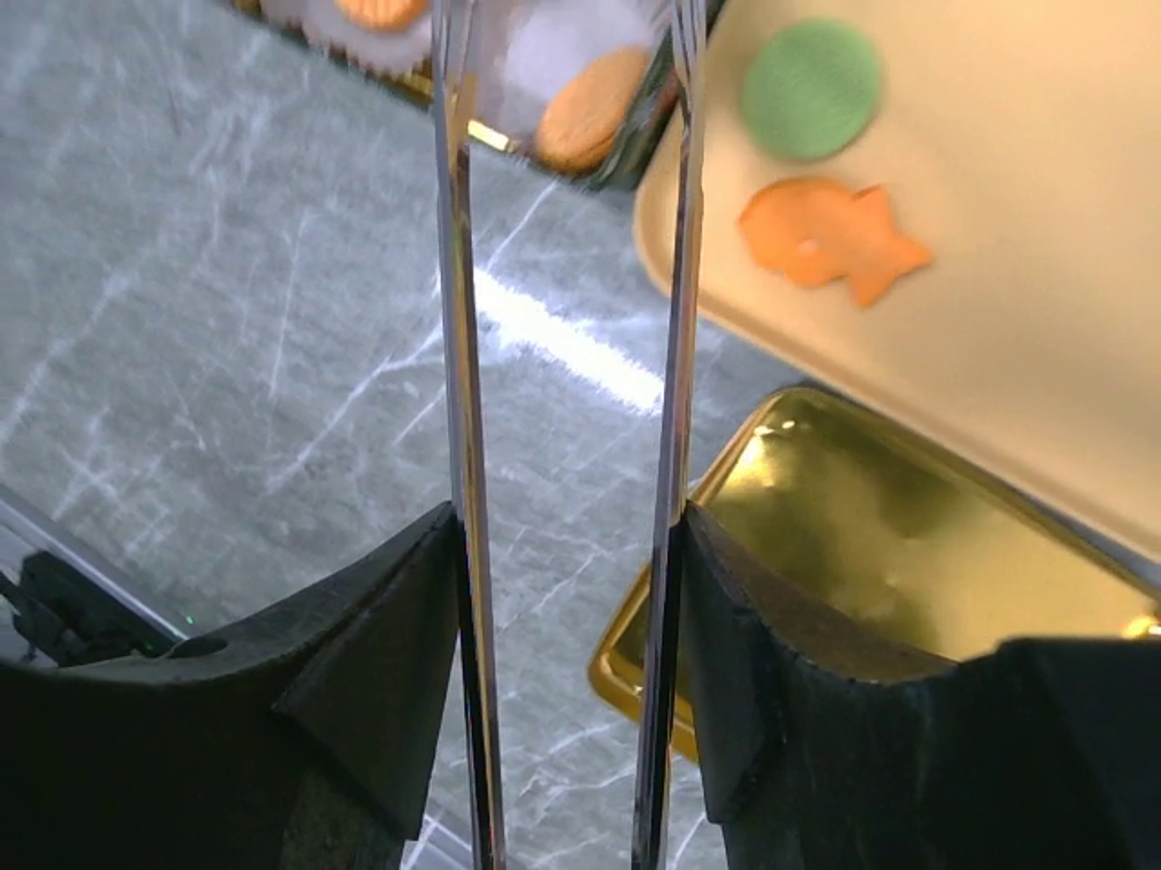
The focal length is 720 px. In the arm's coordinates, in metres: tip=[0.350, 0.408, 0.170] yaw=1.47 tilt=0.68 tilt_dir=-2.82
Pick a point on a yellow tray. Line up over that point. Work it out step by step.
Yellow tray: at (1013, 140)
Where the gripper would land: (703, 384)
Gap right in the picture ~ 0.100 m
Gap up in the picture ~ 0.088 m
Picture right, in the arm's axes = (cos(yaw), sin(yaw)) = (cos(1.47), sin(1.47)) = (0.101, 0.995)
Picture up, in the arm's axes = (-sin(yaw), cos(yaw)) = (-0.995, 0.101)
Move = gap right * picture right + gap up * picture up = 0.100 * (0.101, 0.995) + 0.088 * (-0.995, 0.101) = (-0.077, 0.108) m
Target = tip + move = (0.350, 0.408) + (-0.077, 0.108) = (0.273, 0.516) m
Distance to move = sqrt((-0.077)**2 + 0.108**2) = 0.133 m
Lined up before the move (within 0.02 m)? 0.133 >= 0.02, so no
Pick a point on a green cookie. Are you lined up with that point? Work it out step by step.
Green cookie: at (811, 86)
Where the gripper would land: (703, 384)
Gap right in the picture ~ 0.035 m
Gap up in the picture ~ 0.107 m
Picture right, in the arm's axes = (cos(yaw), sin(yaw)) = (cos(1.47), sin(1.47)) = (0.101, 0.995)
Picture up, in the arm's axes = (-sin(yaw), cos(yaw)) = (-0.995, 0.101)
Move = gap right * picture right + gap up * picture up = 0.035 * (0.101, 0.995) + 0.107 * (-0.995, 0.101) = (-0.103, 0.046) m
Target = tip + move = (0.350, 0.408) + (-0.103, 0.046) = (0.247, 0.454) m
Distance to move = sqrt((-0.103)**2 + 0.046**2) = 0.113 m
Lined up (within 0.02 m)? 0.113 >= 0.02, so no
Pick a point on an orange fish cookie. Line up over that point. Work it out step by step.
Orange fish cookie: at (811, 231)
Where the gripper would land: (703, 384)
Gap right in the picture ~ 0.038 m
Gap up in the picture ~ 0.059 m
Picture right, in the arm's axes = (cos(yaw), sin(yaw)) = (cos(1.47), sin(1.47)) = (0.101, 0.995)
Picture up, in the arm's axes = (-sin(yaw), cos(yaw)) = (-0.995, 0.101)
Move = gap right * picture right + gap up * picture up = 0.038 * (0.101, 0.995) + 0.059 * (-0.995, 0.101) = (-0.055, 0.044) m
Target = tip + move = (0.350, 0.408) + (-0.055, 0.044) = (0.295, 0.452) m
Distance to move = sqrt((-0.055)**2 + 0.044**2) = 0.070 m
Lined up before the move (within 0.02 m)? 0.070 >= 0.02, so no
